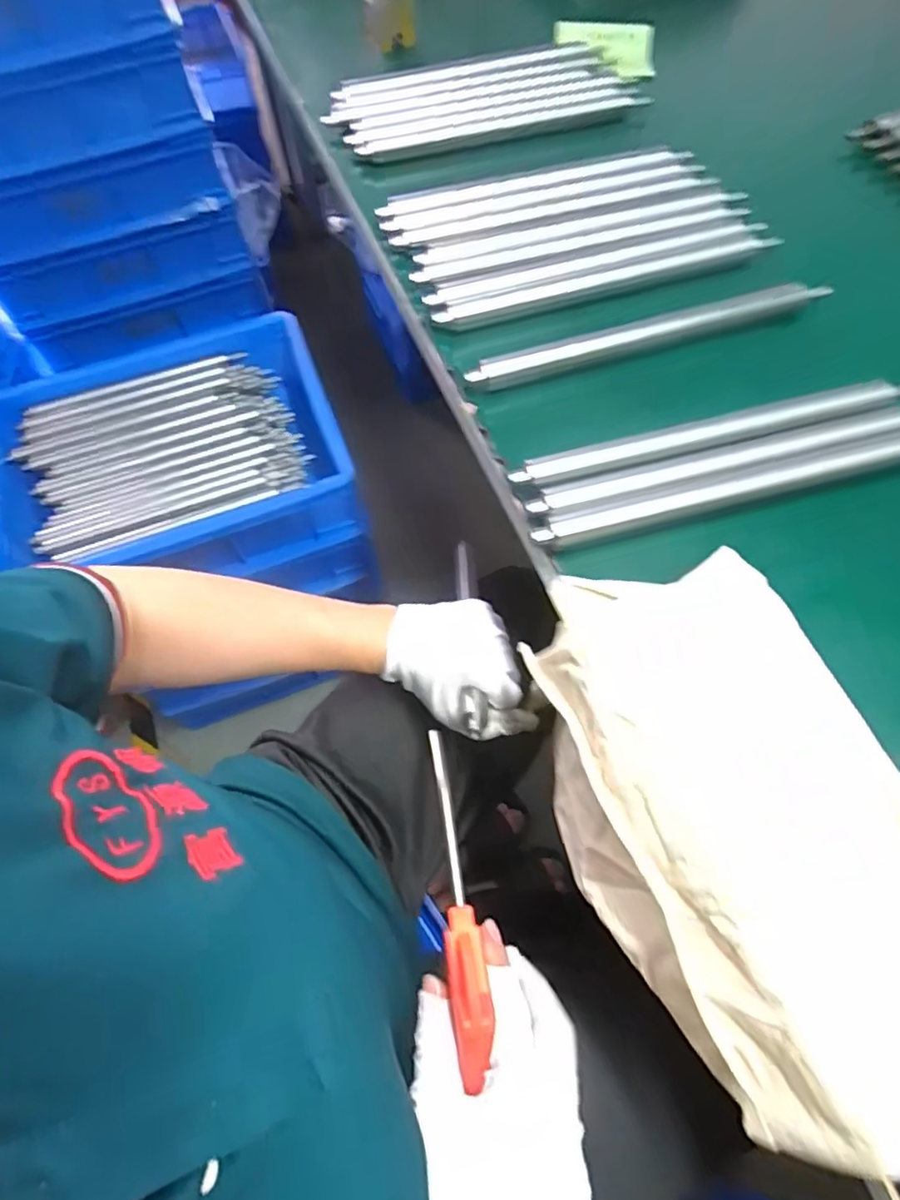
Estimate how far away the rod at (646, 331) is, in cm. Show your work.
Edge pixels: (463, 382), (831, 288)
Actual span parallel to the image plane ≈ 26.6 cm
Span in the image = √((831 − 463)² + (382 − 288)²) = 380 px
Focal length ≈ 620 px
Depth = focal length × actual span ÷ span in the image = 620 × 26.6 ÷ 380 = 43.4 cm
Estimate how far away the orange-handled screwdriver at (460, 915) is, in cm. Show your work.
Edge pixels: (428, 732), (483, 1087)
Actual span parallel to the image plane ≈ 18.0 cm
Span in the image = √((483 − 428)² + (1087 − 732)²) = 359 px
Depth = focal length × actual span ÷ span in the image = 620 × 18.0 ÷ 359 = 31.1 cm
